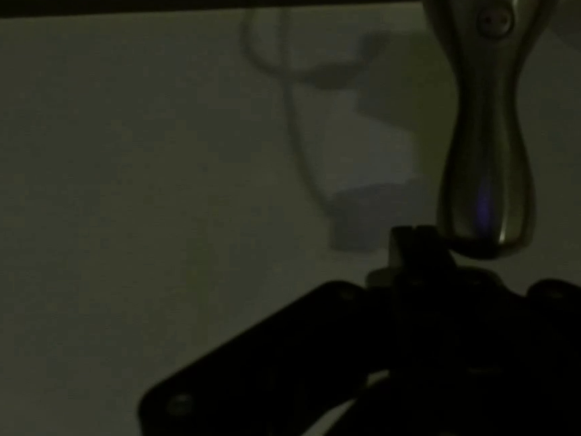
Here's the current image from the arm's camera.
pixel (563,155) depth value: 0.252m
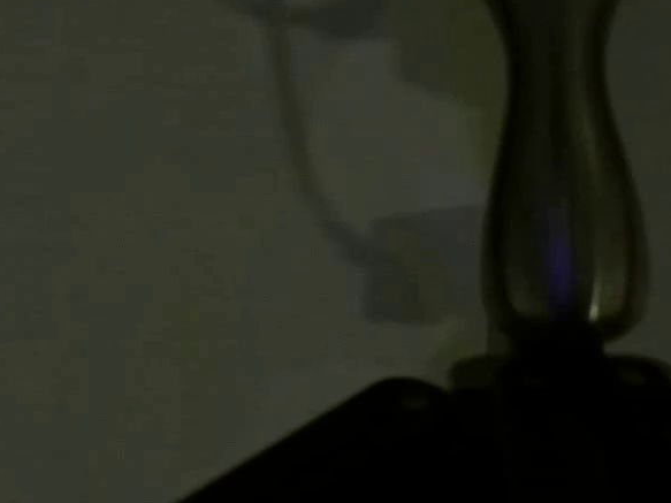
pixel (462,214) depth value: 0.268m
